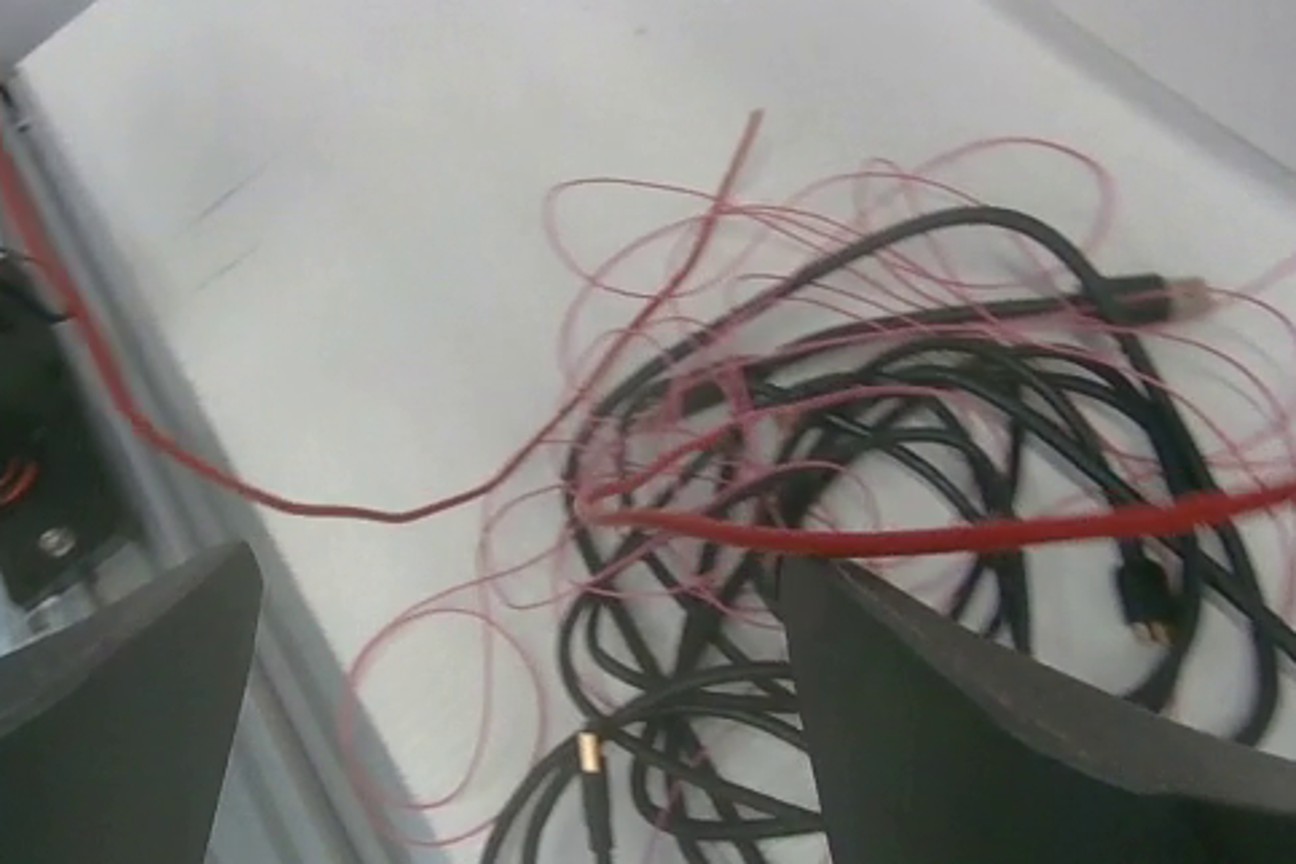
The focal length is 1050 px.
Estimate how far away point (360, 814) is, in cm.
39.2
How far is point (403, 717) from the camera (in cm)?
40.1
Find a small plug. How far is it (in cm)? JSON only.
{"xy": [1141, 578], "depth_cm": 33.1}
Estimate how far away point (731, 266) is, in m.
0.429
